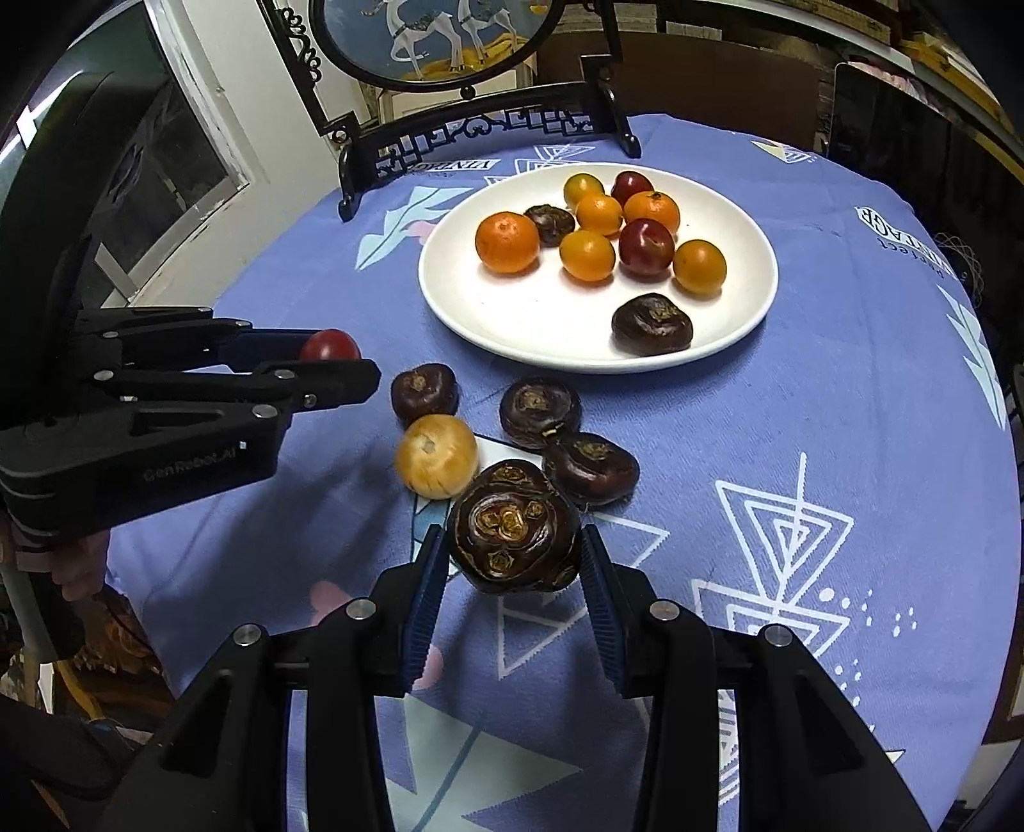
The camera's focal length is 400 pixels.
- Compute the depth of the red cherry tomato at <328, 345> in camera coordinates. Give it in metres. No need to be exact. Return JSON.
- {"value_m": 0.14}
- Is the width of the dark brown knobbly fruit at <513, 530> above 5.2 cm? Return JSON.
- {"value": false}
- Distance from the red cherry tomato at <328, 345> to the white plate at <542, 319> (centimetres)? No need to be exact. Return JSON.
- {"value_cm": 14}
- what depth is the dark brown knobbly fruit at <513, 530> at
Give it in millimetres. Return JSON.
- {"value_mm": 109}
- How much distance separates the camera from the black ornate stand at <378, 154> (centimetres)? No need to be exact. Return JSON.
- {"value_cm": 42}
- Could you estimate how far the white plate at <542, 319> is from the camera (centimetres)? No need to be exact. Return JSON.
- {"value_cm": 24}
